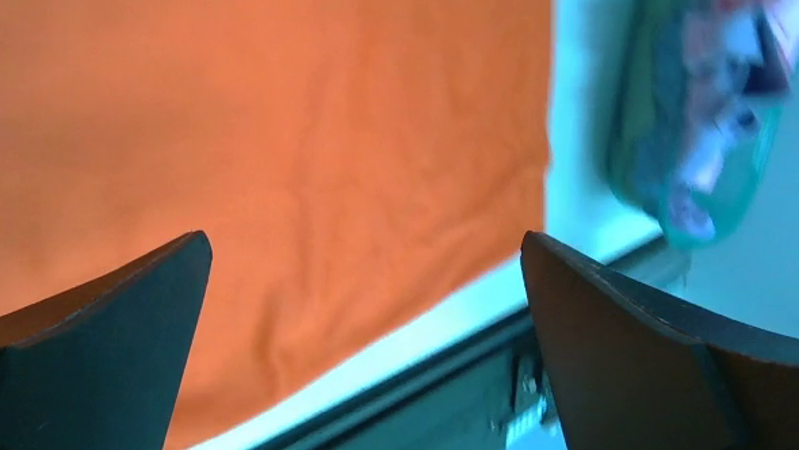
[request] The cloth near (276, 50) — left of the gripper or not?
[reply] yes
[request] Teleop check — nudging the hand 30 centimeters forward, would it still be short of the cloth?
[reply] no
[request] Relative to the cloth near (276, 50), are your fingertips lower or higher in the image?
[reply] lower
